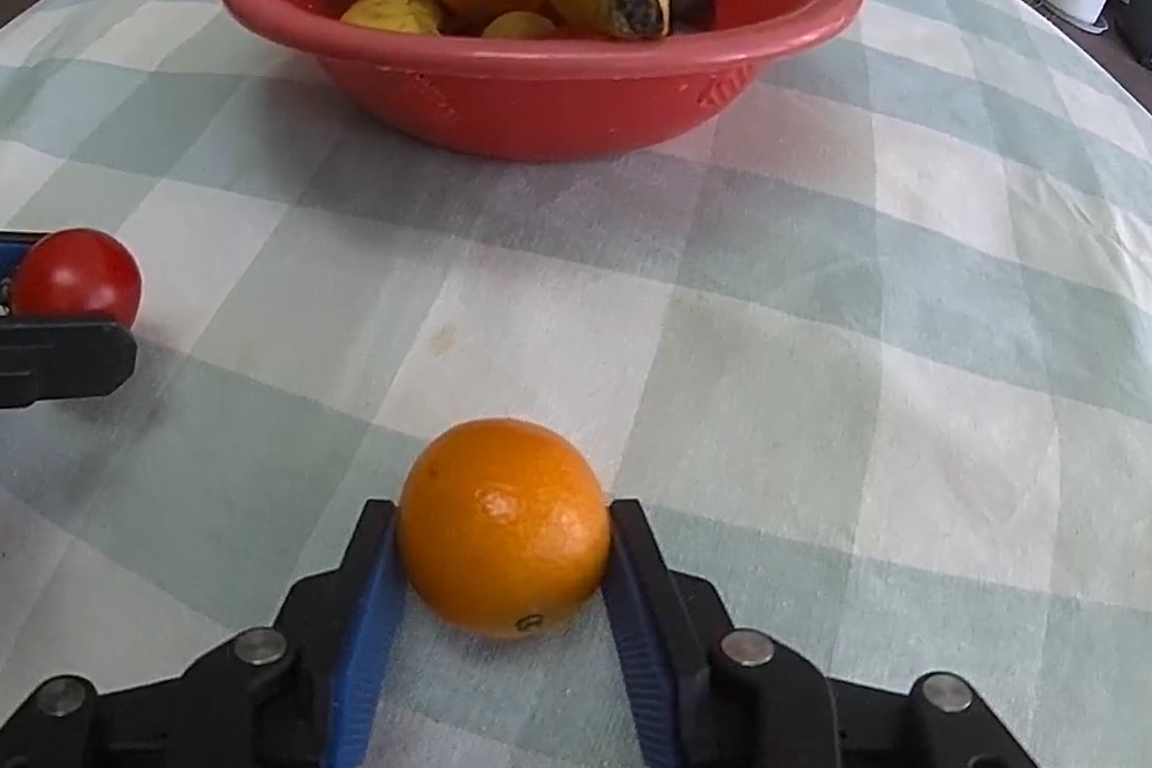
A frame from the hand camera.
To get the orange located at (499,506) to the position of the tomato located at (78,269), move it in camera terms 9.1cm left, 4.1cm up and 2.5cm forward.
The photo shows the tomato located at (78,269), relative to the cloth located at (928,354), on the left.
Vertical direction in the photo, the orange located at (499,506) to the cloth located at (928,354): up.
